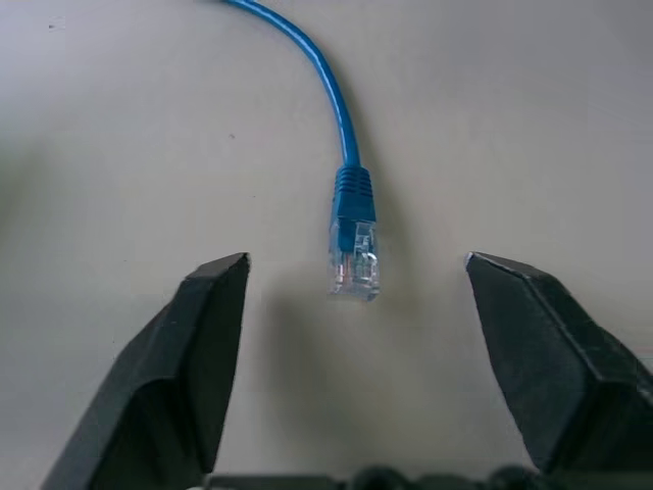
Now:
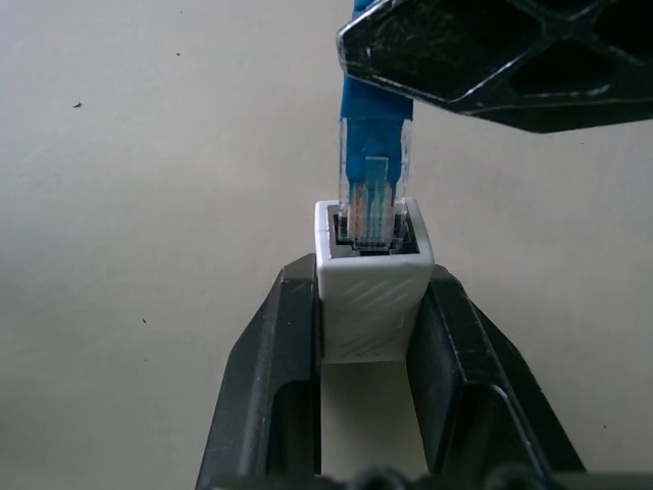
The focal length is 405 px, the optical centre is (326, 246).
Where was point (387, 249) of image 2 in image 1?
moved
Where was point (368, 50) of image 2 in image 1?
moved
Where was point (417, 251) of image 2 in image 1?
moved
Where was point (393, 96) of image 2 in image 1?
on the gripper
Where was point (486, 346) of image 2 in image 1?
on the gripper
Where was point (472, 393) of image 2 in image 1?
on the gripper
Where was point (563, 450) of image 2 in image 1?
on the gripper
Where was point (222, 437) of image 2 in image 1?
on the gripper
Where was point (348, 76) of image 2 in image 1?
on the gripper
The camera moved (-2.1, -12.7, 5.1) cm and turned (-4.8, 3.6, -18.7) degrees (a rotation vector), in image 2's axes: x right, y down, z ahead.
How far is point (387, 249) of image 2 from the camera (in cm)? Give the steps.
Match in image 1: it moved, so can't triangulate
Depth by eye: about 7.3 cm
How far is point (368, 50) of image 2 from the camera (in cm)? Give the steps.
Match in image 1: it moved, so can't triangulate
Depth by eye: about 5.8 cm
